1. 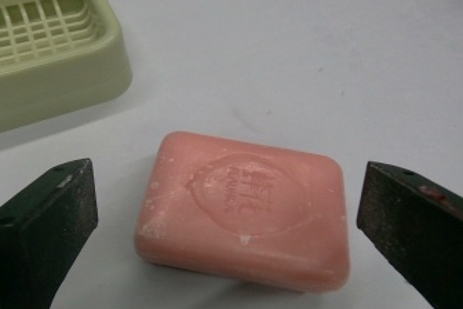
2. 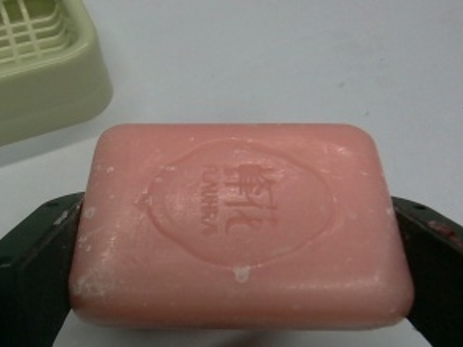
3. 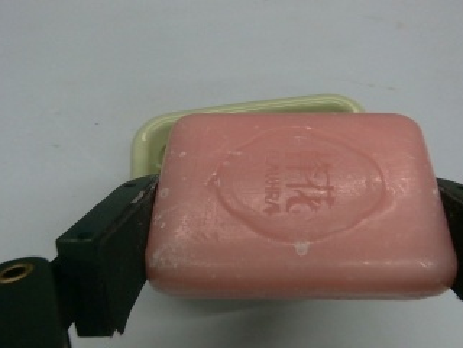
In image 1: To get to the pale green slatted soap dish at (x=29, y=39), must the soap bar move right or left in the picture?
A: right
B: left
B: left

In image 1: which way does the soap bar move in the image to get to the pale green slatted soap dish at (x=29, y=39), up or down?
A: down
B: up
B: up

